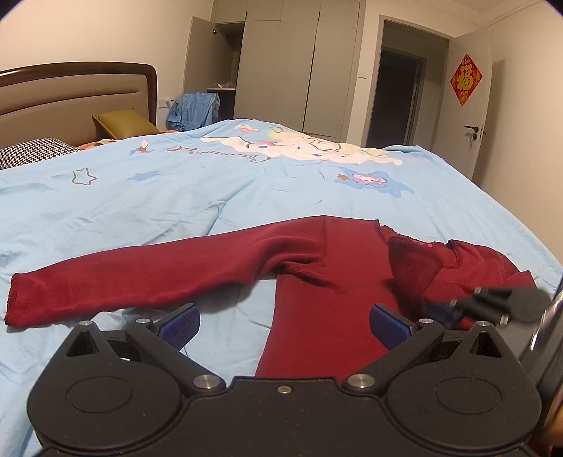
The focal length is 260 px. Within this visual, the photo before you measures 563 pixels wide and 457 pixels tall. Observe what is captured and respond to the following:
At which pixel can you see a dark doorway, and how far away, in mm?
(398, 91), 3605 mm

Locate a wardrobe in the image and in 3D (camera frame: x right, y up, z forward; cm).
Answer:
(282, 63), at (-5.2, 193.2, 241.6)

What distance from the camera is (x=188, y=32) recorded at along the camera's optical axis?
2.014 meters

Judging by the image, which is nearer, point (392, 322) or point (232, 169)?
point (392, 322)

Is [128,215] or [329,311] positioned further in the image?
[128,215]

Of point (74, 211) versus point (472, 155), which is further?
point (472, 155)

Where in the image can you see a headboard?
(70, 95)

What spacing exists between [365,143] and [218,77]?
79.85 inches

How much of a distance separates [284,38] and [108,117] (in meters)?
2.073

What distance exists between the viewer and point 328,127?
2.671 meters

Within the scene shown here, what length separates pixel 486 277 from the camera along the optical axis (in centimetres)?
34.1

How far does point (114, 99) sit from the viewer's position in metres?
1.356

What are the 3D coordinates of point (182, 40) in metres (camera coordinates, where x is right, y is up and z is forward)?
(-1.098, 2.101, 2.002)

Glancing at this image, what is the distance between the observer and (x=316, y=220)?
1.507 feet

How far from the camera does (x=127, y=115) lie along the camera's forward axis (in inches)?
55.81

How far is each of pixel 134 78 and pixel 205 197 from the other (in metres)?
1.815

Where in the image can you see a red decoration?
[466,79]

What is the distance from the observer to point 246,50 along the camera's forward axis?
2402mm

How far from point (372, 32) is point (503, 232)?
2.700 metres

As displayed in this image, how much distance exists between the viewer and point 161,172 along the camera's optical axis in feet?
2.170

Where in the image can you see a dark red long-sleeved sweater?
(317, 292)

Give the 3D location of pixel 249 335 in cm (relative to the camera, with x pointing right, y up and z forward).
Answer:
(-3.7, -9.5, 24.9)

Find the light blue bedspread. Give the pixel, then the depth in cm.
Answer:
[211,190], 54.7 cm
